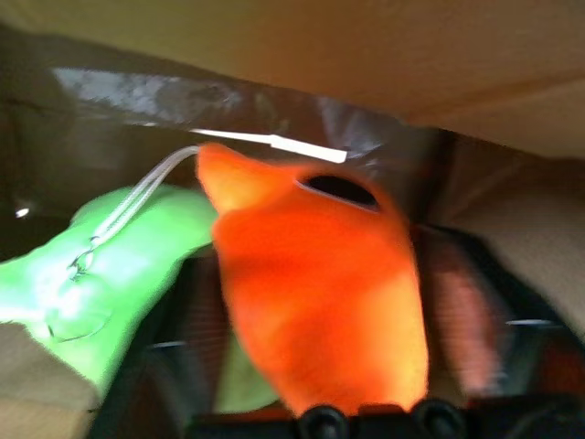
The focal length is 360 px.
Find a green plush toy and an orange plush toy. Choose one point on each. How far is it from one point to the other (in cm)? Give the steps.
Green plush toy: pixel (129, 265), depth ≈ 10.4 cm
Orange plush toy: pixel (320, 293), depth ≈ 8.1 cm
Offset across the image ≈ 5.3 cm
Depth offset = 10.4 - 8.1 = 2.3 cm
Distance = √(offset across the image² + depth offset²) = √(5.3² + 2.3²) = 5.8 cm
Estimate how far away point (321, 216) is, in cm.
9.3
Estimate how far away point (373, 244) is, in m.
0.088
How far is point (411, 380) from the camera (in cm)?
8.0
